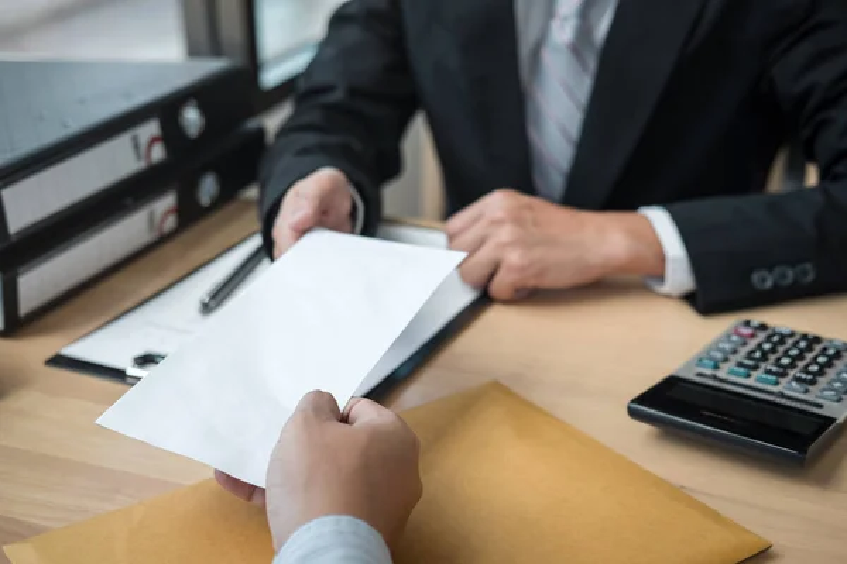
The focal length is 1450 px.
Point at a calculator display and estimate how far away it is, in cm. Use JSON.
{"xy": [737, 413], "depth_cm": 78.7}
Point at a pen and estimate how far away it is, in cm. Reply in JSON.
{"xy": [232, 282], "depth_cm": 96.5}
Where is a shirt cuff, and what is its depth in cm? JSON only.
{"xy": [672, 255], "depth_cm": 94.7}
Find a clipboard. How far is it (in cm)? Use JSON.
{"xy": [182, 319], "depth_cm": 93.2}
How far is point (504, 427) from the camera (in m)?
0.795
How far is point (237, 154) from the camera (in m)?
1.137
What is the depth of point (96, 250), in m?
0.980
